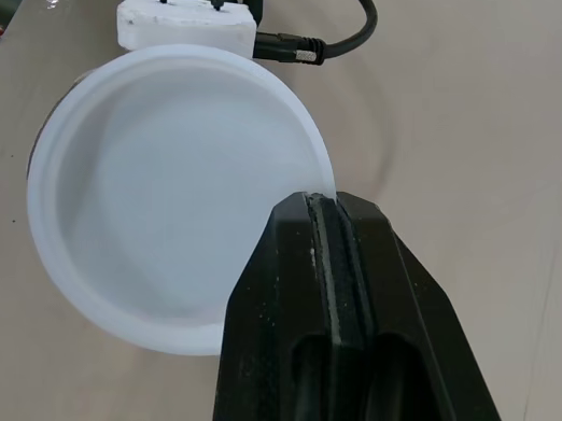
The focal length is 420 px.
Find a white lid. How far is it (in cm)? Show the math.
Location: (166, 159)
Opposite edges: (79, 310), (258, 64)
Apparent size = √((258 - 79)² + (310 - 64)²) = 304 px
Real size ≈ 6.8 cm
Distance = focal length · real size / apparent size = 420 · 6.8 / 304 = 9.4 cm
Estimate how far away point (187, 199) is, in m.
0.106
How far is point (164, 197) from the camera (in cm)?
10.5
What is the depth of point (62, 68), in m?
0.247
